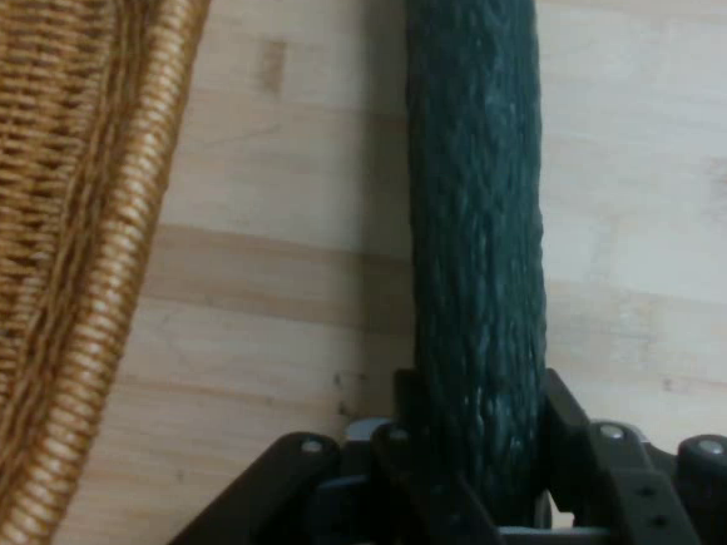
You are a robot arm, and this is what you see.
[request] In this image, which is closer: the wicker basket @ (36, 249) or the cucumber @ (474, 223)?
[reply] the cucumber
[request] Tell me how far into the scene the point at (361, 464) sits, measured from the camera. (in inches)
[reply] approximately 5.4 inches
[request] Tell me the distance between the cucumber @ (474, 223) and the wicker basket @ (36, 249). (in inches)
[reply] approximately 5.1 inches
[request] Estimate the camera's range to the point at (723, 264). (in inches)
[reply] approximately 9.1 inches
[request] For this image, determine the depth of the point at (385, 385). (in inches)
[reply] approximately 8.6 inches
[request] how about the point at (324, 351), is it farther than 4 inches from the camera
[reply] yes
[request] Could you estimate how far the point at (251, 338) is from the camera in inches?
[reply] approximately 8.7 inches
